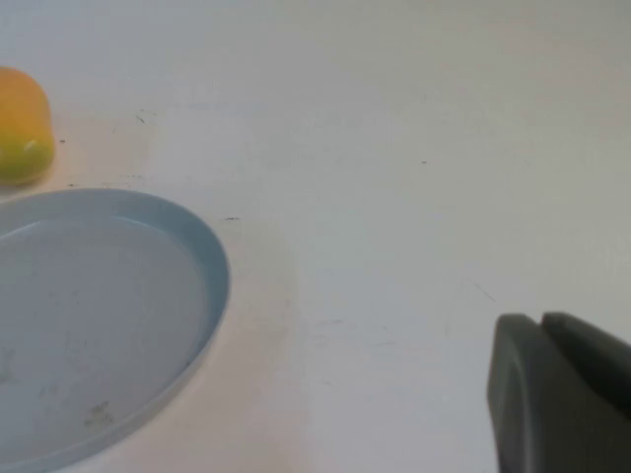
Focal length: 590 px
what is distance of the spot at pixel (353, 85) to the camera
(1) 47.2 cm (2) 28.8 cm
1

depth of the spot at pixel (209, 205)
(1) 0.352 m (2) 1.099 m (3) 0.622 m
1

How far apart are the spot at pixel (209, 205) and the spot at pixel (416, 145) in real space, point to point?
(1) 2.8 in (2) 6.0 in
2

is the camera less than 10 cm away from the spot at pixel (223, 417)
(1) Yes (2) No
2

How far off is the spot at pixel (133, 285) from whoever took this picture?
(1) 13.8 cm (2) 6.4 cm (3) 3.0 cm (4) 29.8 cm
4

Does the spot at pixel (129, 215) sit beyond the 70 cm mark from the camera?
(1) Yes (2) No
2

